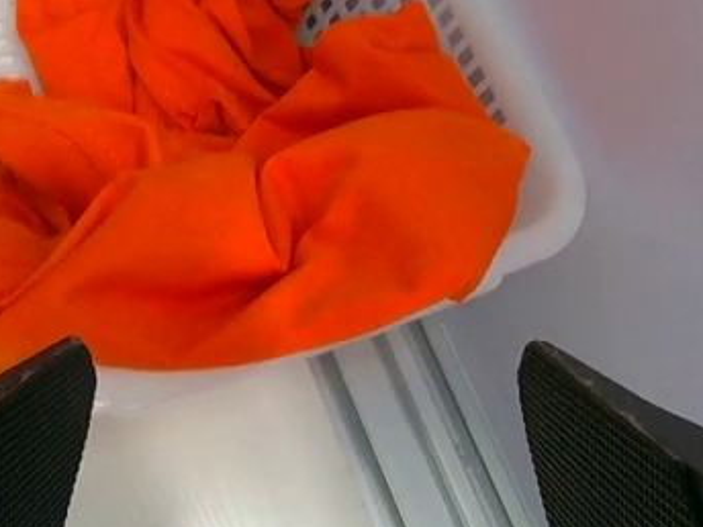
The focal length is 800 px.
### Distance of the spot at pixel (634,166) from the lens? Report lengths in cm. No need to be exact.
about 30 centimetres

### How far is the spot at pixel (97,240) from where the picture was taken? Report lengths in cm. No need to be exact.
about 22 centimetres

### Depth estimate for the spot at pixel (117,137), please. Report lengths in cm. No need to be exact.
about 29 centimetres

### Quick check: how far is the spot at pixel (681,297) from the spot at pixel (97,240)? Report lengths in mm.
about 209 millimetres

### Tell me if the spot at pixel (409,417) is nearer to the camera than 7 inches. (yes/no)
no

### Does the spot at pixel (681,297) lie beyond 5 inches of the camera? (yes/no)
yes

